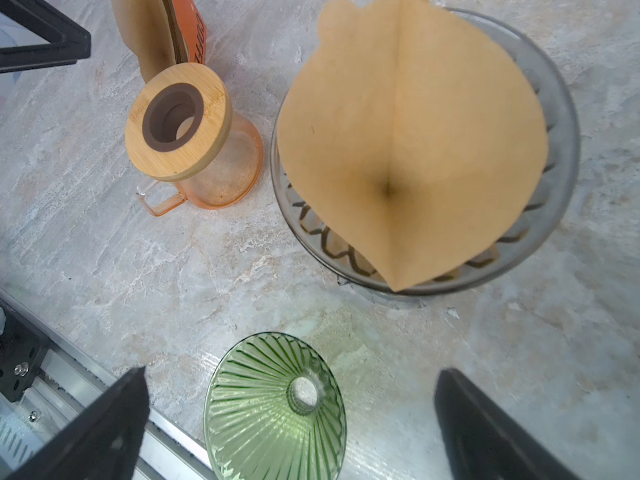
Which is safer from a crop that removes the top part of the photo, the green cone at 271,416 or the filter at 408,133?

The green cone

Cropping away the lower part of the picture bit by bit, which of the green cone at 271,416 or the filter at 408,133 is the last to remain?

The filter

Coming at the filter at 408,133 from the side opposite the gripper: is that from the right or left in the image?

Right

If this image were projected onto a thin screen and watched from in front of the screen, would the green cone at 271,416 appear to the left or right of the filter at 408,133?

Left

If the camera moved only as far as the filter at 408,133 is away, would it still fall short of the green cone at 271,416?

Yes

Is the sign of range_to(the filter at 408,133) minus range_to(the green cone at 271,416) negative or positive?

Negative

